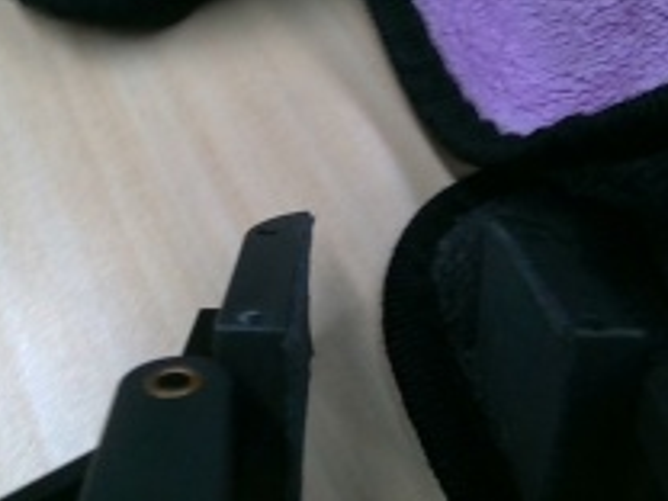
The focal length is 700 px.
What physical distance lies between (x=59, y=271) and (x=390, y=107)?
0.219ft

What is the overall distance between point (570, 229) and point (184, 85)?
0.080 metres

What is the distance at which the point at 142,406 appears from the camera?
6.1 centimetres

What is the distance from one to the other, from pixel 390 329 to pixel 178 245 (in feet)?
0.134

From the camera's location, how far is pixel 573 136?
9.1cm

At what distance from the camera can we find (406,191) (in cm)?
12.4

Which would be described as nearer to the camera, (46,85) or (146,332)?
(146,332)

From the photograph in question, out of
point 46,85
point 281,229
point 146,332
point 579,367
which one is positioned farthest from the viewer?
point 46,85

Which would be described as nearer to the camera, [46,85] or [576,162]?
[576,162]

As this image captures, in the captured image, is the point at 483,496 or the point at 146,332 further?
the point at 146,332

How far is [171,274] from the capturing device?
4.57 inches

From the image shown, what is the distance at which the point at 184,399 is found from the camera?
2.45 inches

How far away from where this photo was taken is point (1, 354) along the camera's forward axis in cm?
10.9

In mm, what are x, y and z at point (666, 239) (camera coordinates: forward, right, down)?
(89, 42, -1)

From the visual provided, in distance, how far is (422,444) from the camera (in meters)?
0.103

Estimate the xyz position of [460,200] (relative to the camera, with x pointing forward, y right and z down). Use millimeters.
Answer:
(102, 18, -7)

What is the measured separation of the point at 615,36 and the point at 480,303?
2.45 inches

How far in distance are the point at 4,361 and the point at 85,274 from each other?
18 mm

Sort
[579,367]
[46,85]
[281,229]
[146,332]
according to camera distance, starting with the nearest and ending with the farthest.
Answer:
[579,367] < [281,229] < [146,332] < [46,85]

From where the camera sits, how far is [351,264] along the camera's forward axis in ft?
0.385

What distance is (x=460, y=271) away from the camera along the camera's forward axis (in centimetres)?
9.7

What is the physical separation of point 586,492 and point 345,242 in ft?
0.194

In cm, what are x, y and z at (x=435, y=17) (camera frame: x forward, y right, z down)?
(12.9, 1.9, -4.4)
